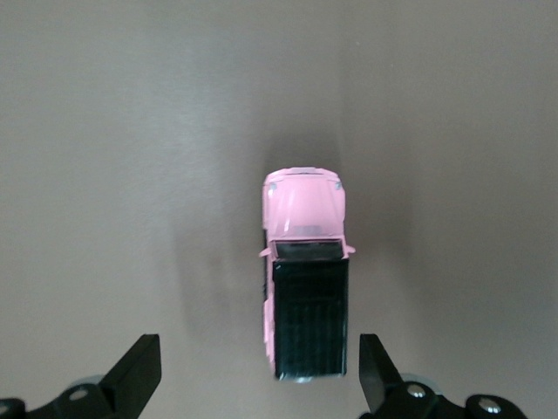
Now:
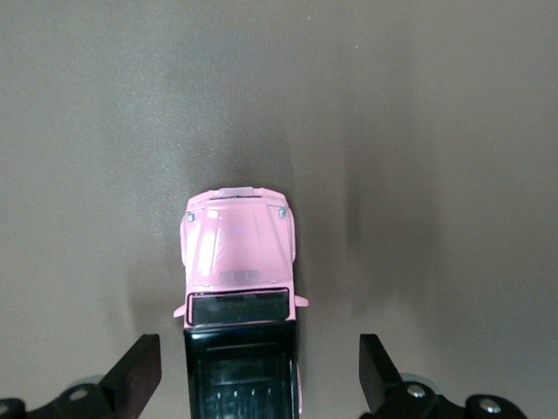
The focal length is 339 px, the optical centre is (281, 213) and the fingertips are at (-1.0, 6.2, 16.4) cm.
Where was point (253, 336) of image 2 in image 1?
[320, 268]
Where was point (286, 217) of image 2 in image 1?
[340, 189]
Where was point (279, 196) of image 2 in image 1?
[334, 174]
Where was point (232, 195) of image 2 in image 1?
[301, 172]
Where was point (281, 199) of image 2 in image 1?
[335, 176]
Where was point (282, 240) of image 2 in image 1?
[337, 205]
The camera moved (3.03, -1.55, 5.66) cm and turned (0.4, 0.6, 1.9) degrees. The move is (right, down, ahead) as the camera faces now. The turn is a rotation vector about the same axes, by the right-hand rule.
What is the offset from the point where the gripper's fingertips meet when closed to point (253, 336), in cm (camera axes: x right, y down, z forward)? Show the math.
Same point in image 1: (320, 268)
Lens distortion: small
Corrected for the turn = (320, 268) rotated by (-0.4, -0.6, -1.9) degrees = (318, 269)
Parallax in y = 269 - 336 = -67 px
Pixels from centre = 269 - 213 = 56 px
Depth = (focal length * move down - pixels from centre * move ahead) / parallax = (339 * (-1.55) - 56 * 5.66) / (-67) = (-525.45 - 316.96) / (-67) = -842.41 / (-67) = 12.6 cm
Right of the camera = (x - centre x) * depth / focal length = (253 - 281) * 12.6 / 339 = -1.0 cm
Down from the camera = (y - centre y) * depth / focal length = (336 - 213) * 12.6 / 339 = 4.6 cm
Offset = (right, down, depth) - fingertips = (-1.0, 4.6, 12.6) - (-1.0, 6.2, 16.4) = (0.0, -1.6, -3.8) cm
If I closed now, would that point be between the fingertips? no
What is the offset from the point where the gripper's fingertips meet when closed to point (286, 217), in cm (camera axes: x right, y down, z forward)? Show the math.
Same point in image 1: (340, 189)
Lens distortion: small
Corrected for the turn = (340, 189) rotated by (-0.4, -0.6, -1.9) degrees = (336, 190)
Parallax in x = 336 - 286 = 50 px
Pixels from centre = 336 - 281 = 55 px
Depth = (focal length * move right - pixels from centre * move ahead) / parallax = (339 * 3.03 - 55 * 5.66) / 50 = (1027.17 - 311.3) / 50 = 715.87 / 50 = 14.3 cm
Right of the camera = (x - centre x) * depth / focal length = (286 - 281) * 14.3 / 339 = 0.2 cm
Down from the camera = (y - centre y) * depth / focal length = (217 - 213) * 14.3 / 339 = 0.2 cm
Offset = (right, down, depth) - fingertips = (0.2, 0.2, 14.3) - (-1.0, 6.2, 16.4) = (1.2, -6.0, -2.1) cm
If I closed now, would that point be between the fingertips? no
